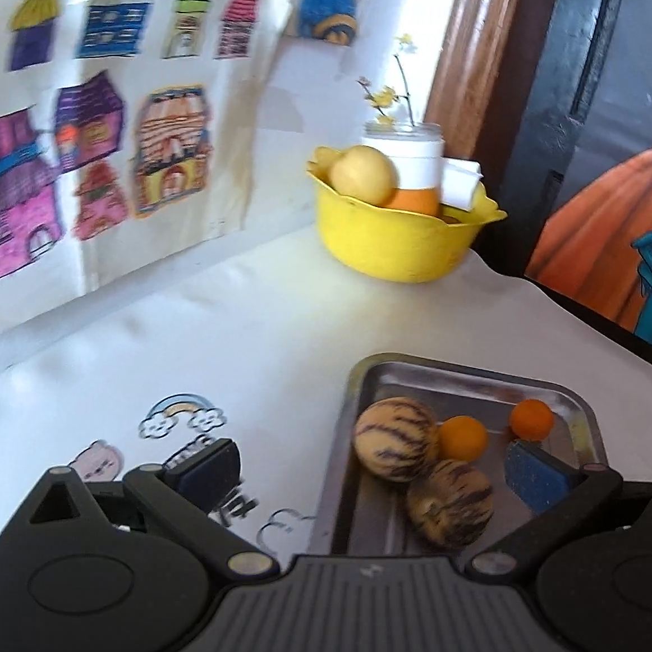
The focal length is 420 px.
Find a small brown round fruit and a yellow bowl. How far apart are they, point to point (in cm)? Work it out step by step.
Small brown round fruit: at (450, 501), depth ≈ 20.4 cm
Yellow bowl: at (391, 245), depth ≈ 38.2 cm
Offset in the image plane ≈ 17.5 cm
Depth offset = 38.2 - 20.4 = 17.8 cm
Distance = √(offset in the image plane² + depth offset²) = √(17.5² + 17.8²) = 25.0 cm
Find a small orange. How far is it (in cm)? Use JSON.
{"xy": [531, 419], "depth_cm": 28.6}
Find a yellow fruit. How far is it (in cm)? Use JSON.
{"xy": [363, 174], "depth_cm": 33.4}
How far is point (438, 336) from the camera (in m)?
0.385
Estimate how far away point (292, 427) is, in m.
0.271
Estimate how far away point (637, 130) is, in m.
0.509
